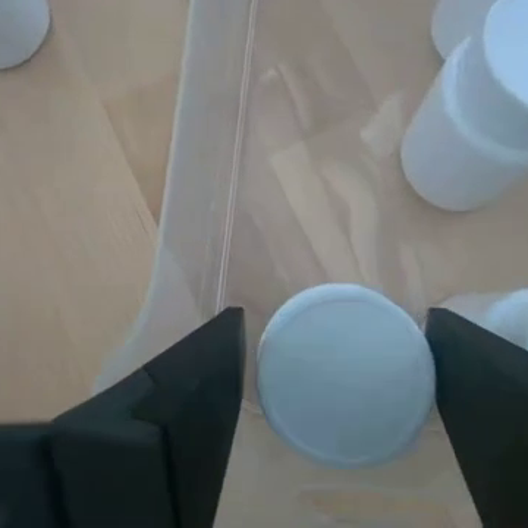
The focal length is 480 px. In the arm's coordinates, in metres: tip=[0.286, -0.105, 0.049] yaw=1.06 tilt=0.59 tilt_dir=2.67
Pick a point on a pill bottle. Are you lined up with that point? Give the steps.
Pill bottle: pixel (343, 373)
Where the gripper would land: (332, 346)
Error right in the picture ≈ 0.001 m
Error up in the picture ≈ -0.006 m
Picture right, in the arm's axes = (cos(yaw), sin(yaw)) = (cos(1.06), sin(1.06)) = (0.489, 0.872)
Picture up, in the arm's axes = (-sin(yaw), cos(yaw)) = (-0.872, 0.489)
Move = error right × picture right + error up × picture up = 0.001 × (0.489, 0.872) + (-0.006) × (-0.872, 0.489) = (0.006, -0.002) m
New position = tip + move = (0.286, -0.105) + (0.006, -0.002) = (0.292, -0.107) m
Distance to move = √(0.006² + (-0.002)²) = 0.006 m
Lined up (within 0.02 m)? 0.006 < 0.02, so yes
